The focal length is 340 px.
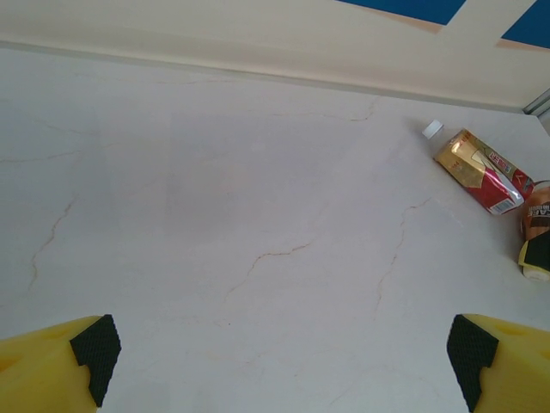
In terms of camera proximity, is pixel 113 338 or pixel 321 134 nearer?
pixel 113 338

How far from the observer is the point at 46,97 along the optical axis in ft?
1.33

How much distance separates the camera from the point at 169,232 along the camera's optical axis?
0.37 metres

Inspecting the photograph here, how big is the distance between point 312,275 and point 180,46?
14.86 inches

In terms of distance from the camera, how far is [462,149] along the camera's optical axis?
0.52 m

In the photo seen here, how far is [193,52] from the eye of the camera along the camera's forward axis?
50.6cm

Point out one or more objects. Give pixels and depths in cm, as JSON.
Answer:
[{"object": "red bottle", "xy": [479, 170], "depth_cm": 51.4}]

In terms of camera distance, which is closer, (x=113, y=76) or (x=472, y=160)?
(x=113, y=76)

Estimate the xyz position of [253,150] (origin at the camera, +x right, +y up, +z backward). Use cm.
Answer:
(-3.1, 7.6, -46.3)

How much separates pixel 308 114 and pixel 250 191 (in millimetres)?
181

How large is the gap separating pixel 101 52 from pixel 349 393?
0.54 metres

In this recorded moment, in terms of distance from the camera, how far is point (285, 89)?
54.3 cm

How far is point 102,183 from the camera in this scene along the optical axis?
1.232 ft

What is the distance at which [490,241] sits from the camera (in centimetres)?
51.9

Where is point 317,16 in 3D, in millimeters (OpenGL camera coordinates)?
(61, 276, -490)

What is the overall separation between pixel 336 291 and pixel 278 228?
102 mm

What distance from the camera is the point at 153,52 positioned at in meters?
0.49

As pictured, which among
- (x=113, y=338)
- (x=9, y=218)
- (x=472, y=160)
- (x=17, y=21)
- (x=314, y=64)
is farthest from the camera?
(x=314, y=64)
